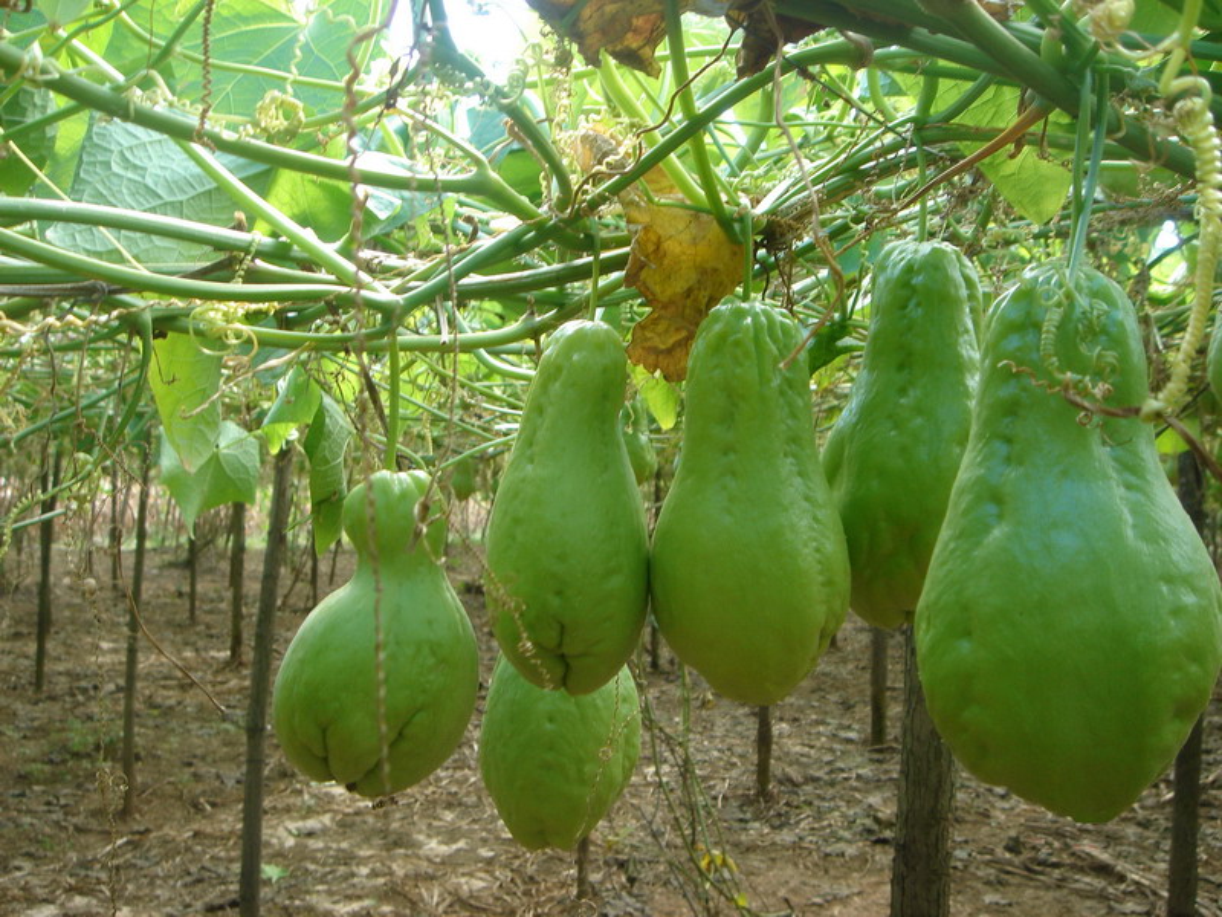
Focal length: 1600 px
Question: What's the depth to the curled tendril @ (226, 324)? Roughly is fine.
Answer: 0.76 m

Question: When you look at this picture and think about how far things are from the camera, which would you say is nearer, the green chayote fruit @ (749, 514) or the large green leaf @ (142, 190)?
Answer: the green chayote fruit

Question: How far from the camera would you say point (1042, 754) is? Roughly is fine.
Answer: 0.54 m

Question: Is point (507, 587) less than 0.4 m from the camera?
Answer: no

Question: Where along the depth axis is point (781, 445), counting from the camera? Roughly is fine.
Answer: 0.62 m

Question: Please verify whether the lens is less than 0.4 m from point (726, 609).
Answer: no

